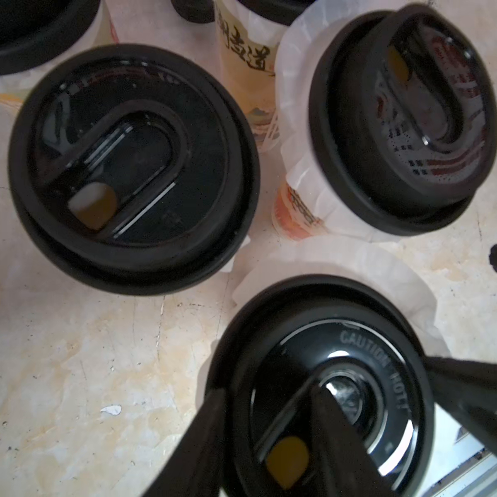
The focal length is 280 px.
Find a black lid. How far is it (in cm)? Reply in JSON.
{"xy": [401, 104], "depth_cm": 10.2}
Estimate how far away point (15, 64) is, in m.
0.10
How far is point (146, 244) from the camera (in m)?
0.09
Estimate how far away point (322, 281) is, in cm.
10.2
